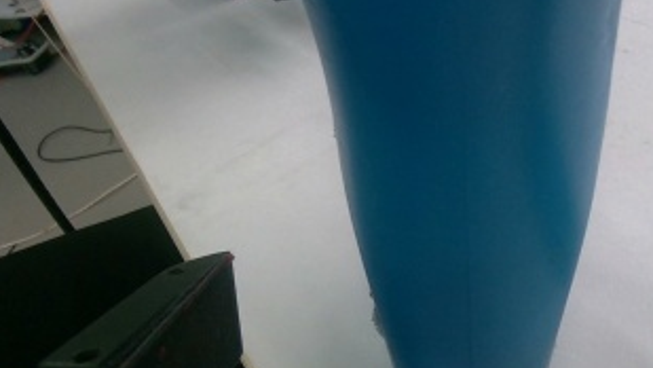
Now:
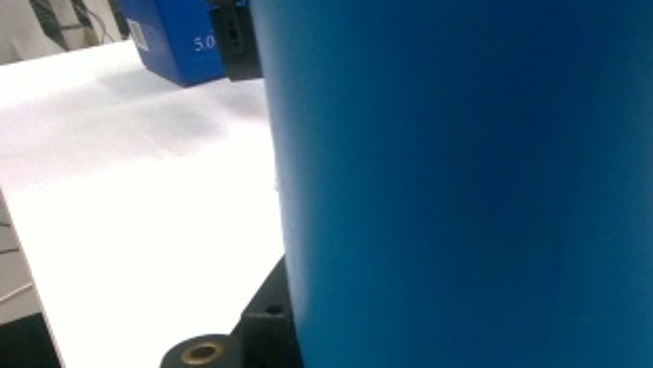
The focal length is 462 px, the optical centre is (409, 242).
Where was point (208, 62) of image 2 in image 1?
out of view
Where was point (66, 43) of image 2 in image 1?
out of view
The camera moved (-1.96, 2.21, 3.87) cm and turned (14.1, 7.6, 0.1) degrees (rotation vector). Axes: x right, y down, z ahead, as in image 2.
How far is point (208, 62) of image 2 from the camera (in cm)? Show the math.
Match in image 1: out of view, so can't triangulate
Depth by eye ≈ 46.4 cm
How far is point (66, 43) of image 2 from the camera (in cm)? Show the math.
Match in image 1: out of view, so can't triangulate
Depth by eye ≈ 313.2 cm
